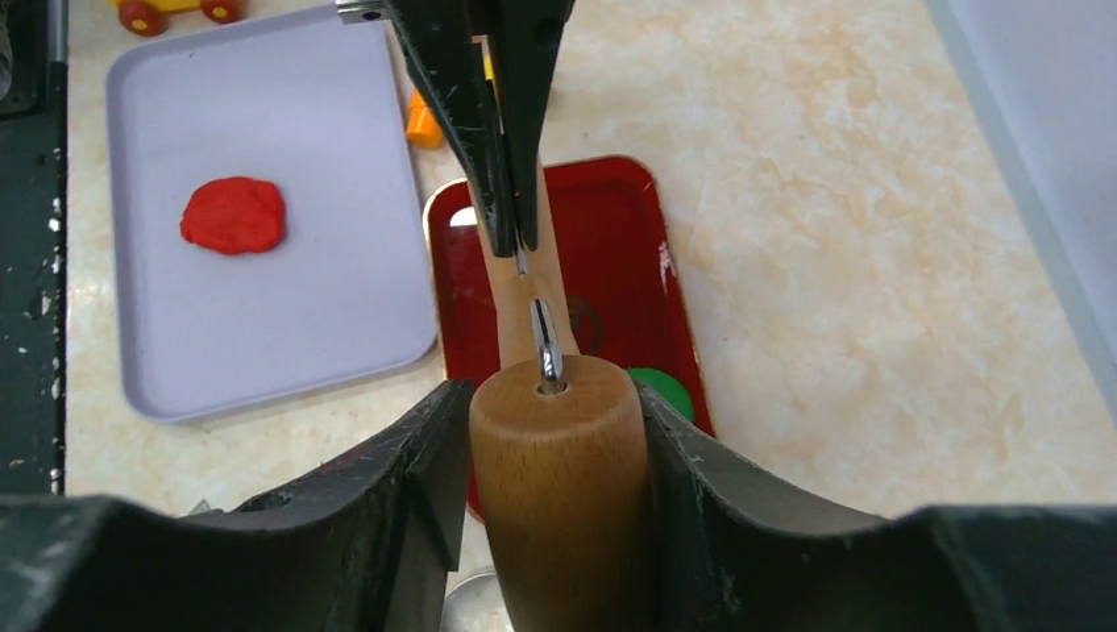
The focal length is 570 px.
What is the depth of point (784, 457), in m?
0.379
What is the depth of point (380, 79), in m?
0.451
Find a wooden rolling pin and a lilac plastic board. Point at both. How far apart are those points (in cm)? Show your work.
Wooden rolling pin: at (556, 427), depth ≈ 10.1 cm
Lilac plastic board: at (257, 98), depth ≈ 44.8 cm
Offset in the image plane ≈ 30.8 cm
Depth offset = 44.8 - 10.1 = 34.7 cm
Total distance = √(offset in the image plane² + depth offset²) = √(30.8² + 34.7²) = 46.4 cm
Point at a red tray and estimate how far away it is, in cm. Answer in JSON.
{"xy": [610, 236], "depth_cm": 41.7}
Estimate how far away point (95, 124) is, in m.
0.445
